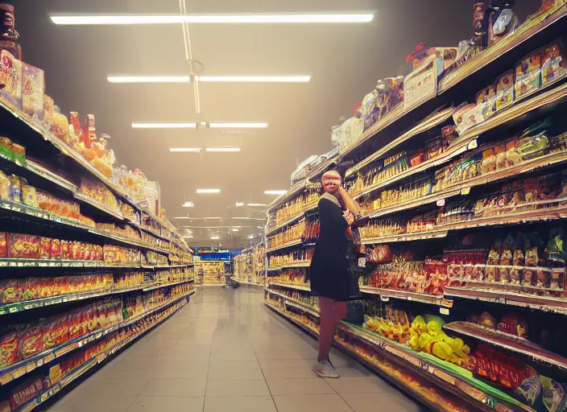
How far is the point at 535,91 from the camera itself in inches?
71.6

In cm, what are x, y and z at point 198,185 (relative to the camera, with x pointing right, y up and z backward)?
(-329, 80, -1424)

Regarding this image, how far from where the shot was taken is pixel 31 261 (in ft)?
7.73

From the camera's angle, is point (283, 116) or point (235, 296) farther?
point (235, 296)

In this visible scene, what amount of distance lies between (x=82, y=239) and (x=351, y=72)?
15.2 feet

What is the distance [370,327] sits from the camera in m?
3.55

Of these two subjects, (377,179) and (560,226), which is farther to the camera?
(377,179)

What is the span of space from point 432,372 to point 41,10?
553 cm

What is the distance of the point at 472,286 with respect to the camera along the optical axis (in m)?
2.19

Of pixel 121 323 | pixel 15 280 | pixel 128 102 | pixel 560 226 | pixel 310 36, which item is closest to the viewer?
pixel 560 226

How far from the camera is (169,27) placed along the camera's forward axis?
4.85 meters

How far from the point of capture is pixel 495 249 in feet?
7.18

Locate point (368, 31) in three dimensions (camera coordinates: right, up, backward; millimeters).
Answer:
(1149, 2359, -4977)

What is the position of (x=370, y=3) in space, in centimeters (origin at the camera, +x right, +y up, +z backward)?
(104, 244, -444)

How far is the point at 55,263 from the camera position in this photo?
8.87 feet

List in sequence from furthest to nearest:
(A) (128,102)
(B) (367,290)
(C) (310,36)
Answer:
1. (A) (128,102)
2. (C) (310,36)
3. (B) (367,290)

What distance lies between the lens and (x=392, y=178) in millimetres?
3160

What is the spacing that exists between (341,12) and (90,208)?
12.4ft

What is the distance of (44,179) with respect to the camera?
2656 millimetres

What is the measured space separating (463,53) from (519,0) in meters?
2.66

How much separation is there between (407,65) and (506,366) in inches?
93.5

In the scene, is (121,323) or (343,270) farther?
(121,323)

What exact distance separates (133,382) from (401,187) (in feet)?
9.56
